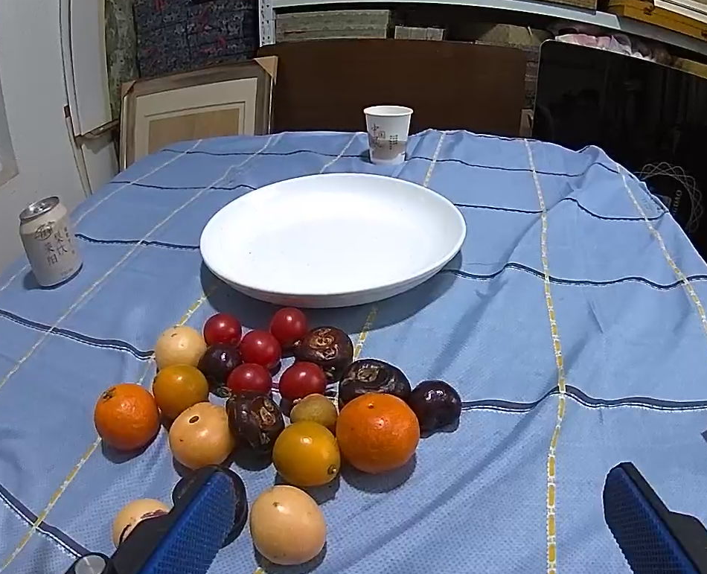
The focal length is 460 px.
Estimate the real-world distance between pixel (626,36) and pixel (391,355). Round it.
60 in

In this photo, does pixel (199,532) lie less than 2 in from the point the shot was taken from?
No

From the camera's viewpoint, is pixel (626,36) closer in than pixel (391,355)?
No

Pixel (398,404) — depth? Round it.
10 in

depth from camera for pixel (484,324)
Round it.
14 in

Which is further into the scene, pixel (281,50) or pixel (314,348)?
Pixel (281,50)

Taking depth into account, what's the distance between pixel (484,324) and pixel (281,50)? Round it.
56 in

How far does pixel (398,404) sit from pixel (199,532)? Round it.
7 in

